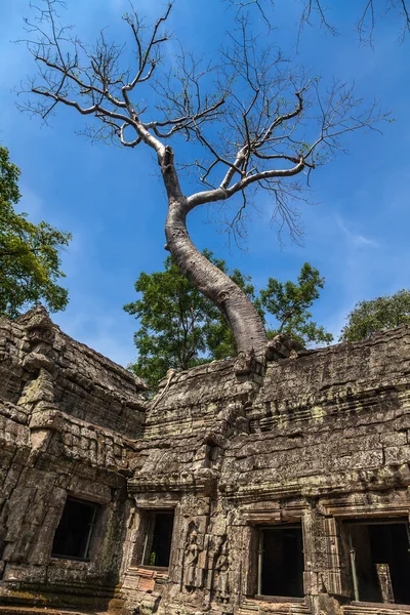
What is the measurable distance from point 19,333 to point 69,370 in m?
1.20

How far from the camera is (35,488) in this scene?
7.12 metres

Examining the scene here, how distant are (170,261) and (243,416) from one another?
18526mm

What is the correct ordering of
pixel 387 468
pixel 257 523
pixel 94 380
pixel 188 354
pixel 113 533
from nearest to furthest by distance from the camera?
pixel 387 468 → pixel 257 523 → pixel 113 533 → pixel 94 380 → pixel 188 354

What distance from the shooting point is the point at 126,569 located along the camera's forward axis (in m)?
7.91

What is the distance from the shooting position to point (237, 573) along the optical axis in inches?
253

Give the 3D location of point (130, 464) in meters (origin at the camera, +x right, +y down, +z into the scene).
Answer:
(-1.46, 3.08, 8.77)

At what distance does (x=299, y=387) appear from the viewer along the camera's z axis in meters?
8.65

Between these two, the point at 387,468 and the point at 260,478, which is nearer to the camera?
the point at 387,468

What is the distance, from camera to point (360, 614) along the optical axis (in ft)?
17.3

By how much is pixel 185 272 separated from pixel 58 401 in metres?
8.49

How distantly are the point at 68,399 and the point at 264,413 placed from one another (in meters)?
3.95

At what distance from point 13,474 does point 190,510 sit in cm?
285

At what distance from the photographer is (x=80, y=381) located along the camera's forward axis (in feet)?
30.5

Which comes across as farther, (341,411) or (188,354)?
(188,354)

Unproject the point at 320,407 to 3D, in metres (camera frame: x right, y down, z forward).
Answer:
(2.04, 1.77, 7.93)

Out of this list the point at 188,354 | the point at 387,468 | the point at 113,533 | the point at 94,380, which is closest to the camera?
the point at 387,468

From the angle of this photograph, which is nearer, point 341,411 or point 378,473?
point 378,473

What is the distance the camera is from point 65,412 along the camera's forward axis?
8797 millimetres

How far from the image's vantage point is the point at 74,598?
708 cm

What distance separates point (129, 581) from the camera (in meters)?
7.71

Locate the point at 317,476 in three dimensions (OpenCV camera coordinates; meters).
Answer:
(1.55, 2.33, 6.18)

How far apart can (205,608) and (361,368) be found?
4.61 metres
